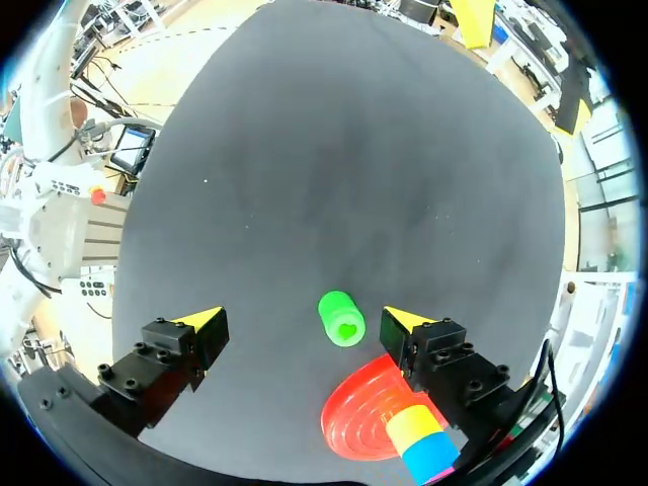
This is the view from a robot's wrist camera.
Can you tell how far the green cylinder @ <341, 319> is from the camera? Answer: Around 0.113 m
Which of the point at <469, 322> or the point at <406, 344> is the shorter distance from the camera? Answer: The point at <406, 344>
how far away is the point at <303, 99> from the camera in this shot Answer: Around 0.175 m
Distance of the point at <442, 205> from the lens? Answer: Around 0.169 m
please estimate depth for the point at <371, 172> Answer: Around 0.171 m
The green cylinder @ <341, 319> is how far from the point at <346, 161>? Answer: Around 0.125 m
